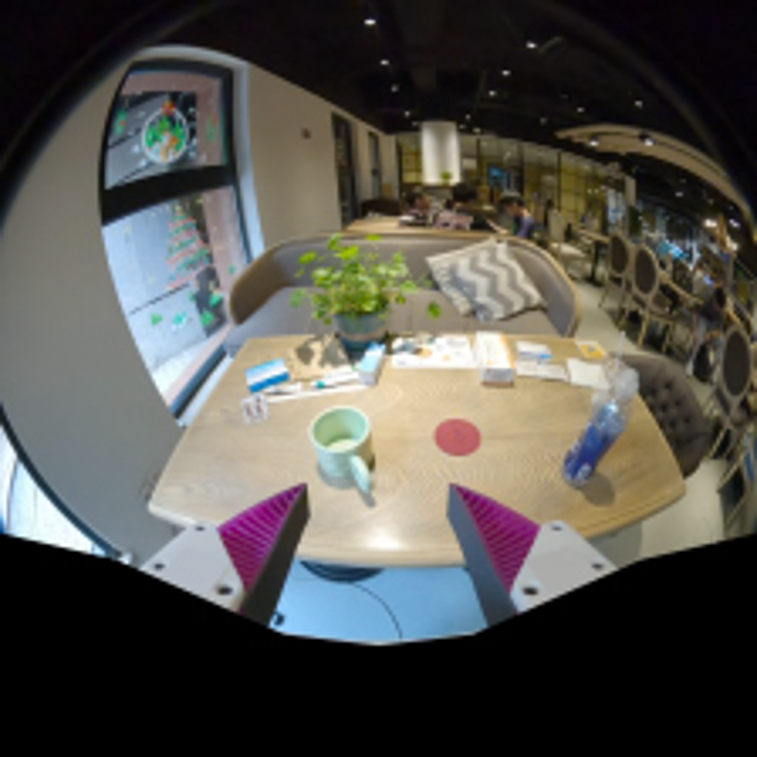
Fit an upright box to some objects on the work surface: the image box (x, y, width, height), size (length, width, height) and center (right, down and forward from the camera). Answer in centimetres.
1. light green mug: [311, 406, 61, 87]; [14.6, 10.7, 8.2]; [-6.3, 12.4, 48.5] cm

